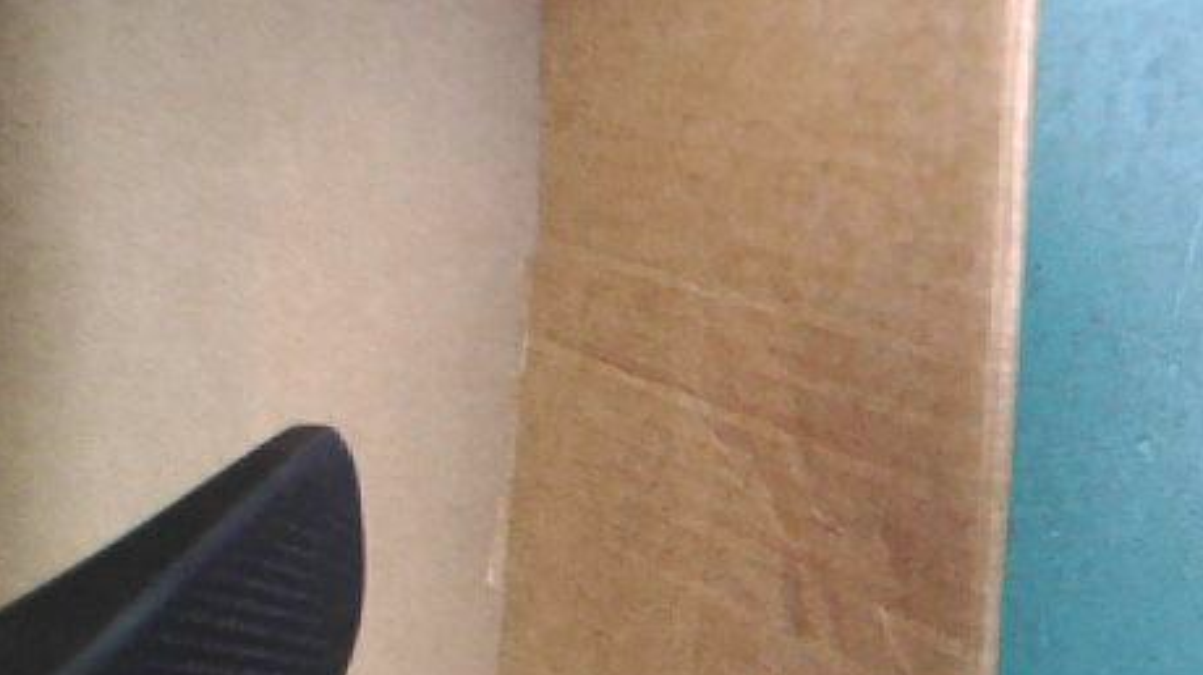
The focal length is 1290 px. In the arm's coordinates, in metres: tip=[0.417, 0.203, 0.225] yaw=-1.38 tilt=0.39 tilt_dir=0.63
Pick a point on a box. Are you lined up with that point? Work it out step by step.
Box: at (626, 312)
Going straight down, the gripper lands at: (846, 440)
Error right in the picture ≈ -0.038 m
Error up in the picture ≈ 0.010 m
Picture right, in the arm's axes = (cos(yaw), sin(yaw)) = (cos(-1.38), sin(-1.38)) = (0.190, -0.982)
Picture up, in the arm's axes = (-sin(yaw), cos(yaw)) = (0.982, 0.190)
Move = error right × picture right + error up × picture up = -0.038 × (0.190, -0.982) + 0.010 × (0.982, 0.190) = (0.003, 0.039) m
Target = tip + move = (0.417, 0.203) + (0.003, 0.039) = (0.420, 0.242) m
Length of the move = √(0.003² + 0.039²) = 0.039 m
Lined up (within 0.02 m)? 0.039 ≥ 0.02, so no
